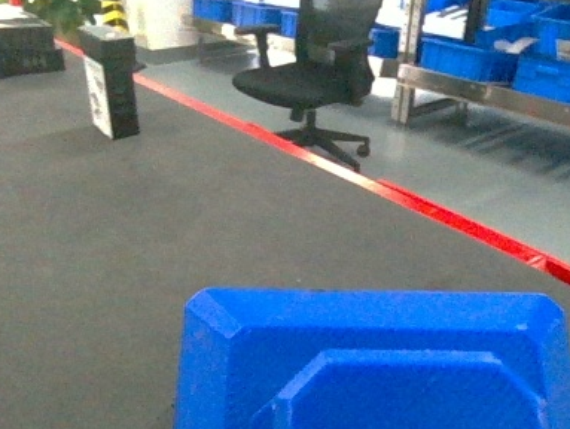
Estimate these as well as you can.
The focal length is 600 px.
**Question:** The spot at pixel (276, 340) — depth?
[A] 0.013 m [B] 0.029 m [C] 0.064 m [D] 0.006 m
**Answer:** [C]

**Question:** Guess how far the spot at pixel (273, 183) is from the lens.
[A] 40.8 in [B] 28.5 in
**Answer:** [B]

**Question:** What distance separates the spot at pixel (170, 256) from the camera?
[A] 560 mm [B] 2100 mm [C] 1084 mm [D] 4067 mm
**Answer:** [A]

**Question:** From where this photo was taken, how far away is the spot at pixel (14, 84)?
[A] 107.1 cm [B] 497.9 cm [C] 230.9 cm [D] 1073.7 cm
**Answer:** [A]

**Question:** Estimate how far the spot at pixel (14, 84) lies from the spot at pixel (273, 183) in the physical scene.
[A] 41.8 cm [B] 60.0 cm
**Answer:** [B]

